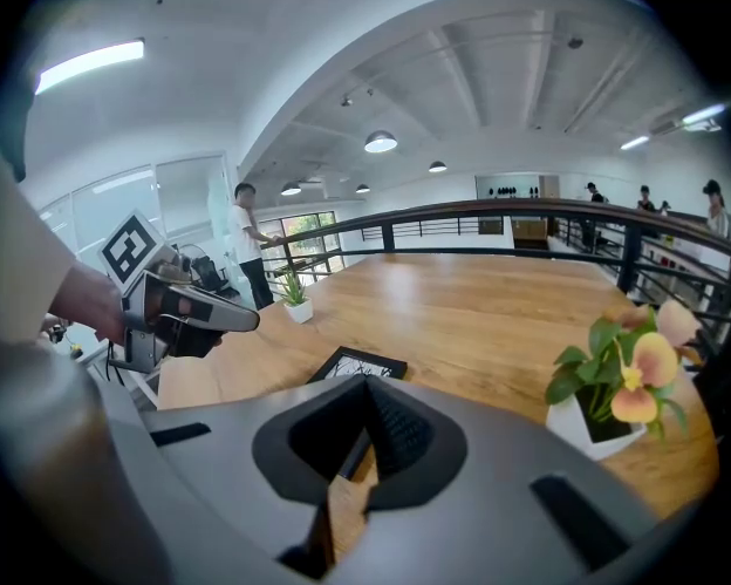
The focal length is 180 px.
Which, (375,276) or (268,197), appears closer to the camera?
(375,276)

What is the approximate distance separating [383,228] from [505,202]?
65.1 centimetres

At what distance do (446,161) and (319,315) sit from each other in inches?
231.30

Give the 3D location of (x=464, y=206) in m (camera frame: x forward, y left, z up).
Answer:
(0.688, -0.446, 0.384)

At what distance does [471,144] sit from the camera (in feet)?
11.307

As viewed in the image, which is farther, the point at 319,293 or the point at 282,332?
the point at 319,293

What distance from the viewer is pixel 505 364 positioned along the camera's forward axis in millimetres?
193

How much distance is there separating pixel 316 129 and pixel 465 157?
3967mm

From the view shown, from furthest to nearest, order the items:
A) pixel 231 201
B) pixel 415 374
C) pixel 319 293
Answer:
1. pixel 231 201
2. pixel 319 293
3. pixel 415 374

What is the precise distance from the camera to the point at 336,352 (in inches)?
10.34

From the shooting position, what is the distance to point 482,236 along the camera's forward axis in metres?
4.567

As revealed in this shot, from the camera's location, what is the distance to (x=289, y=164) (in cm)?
368.4

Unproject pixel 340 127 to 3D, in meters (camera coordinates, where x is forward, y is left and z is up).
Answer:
(2.881, 0.530, 3.483)

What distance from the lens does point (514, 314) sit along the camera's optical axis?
10.86 inches

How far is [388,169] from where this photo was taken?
497.4 centimetres

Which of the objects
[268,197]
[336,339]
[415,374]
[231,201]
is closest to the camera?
[415,374]

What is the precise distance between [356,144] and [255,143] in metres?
3.217

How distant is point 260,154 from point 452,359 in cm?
265.3

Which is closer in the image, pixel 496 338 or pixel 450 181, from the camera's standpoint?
pixel 496 338

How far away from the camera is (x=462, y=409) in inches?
2.45

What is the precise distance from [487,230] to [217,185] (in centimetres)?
633.1

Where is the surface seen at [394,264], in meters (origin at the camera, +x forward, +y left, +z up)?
(0.711, -0.118, 0.115)

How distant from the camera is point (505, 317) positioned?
277mm
